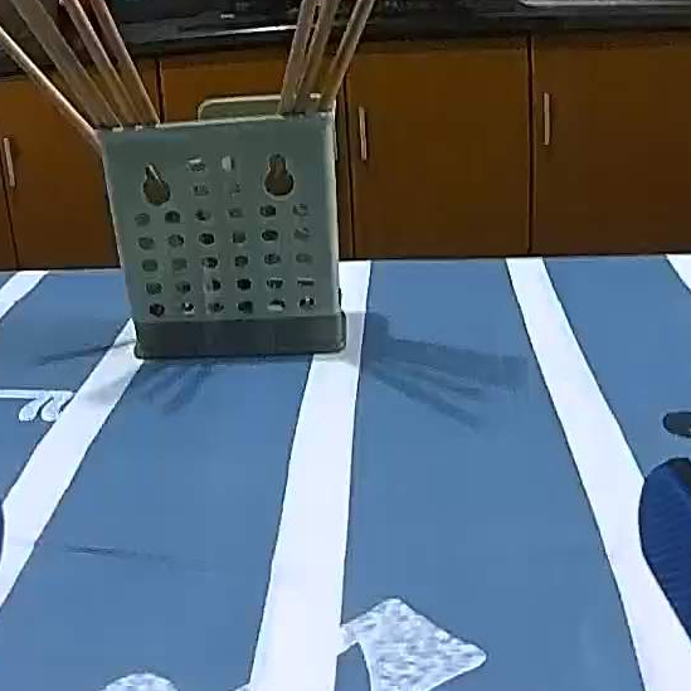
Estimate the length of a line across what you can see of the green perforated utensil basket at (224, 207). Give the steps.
True size ≈ 12.7 cm
Edges: (116, 234), (336, 221)
Size in the image = √((336 − 116)² + (234 − 221)²) = 220 px
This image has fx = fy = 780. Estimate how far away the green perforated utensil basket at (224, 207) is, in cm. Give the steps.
Distance = focal length × true size / size in the image = 780 × 12.7 / 220 = 45.0 cm
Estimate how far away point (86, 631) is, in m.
0.252
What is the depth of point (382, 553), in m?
0.290
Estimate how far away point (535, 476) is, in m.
0.330
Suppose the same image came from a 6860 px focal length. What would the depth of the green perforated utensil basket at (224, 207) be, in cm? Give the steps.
Distance = focal length × true size / size in the image = 6860 × 12.7 / 220 = 396.0 cm
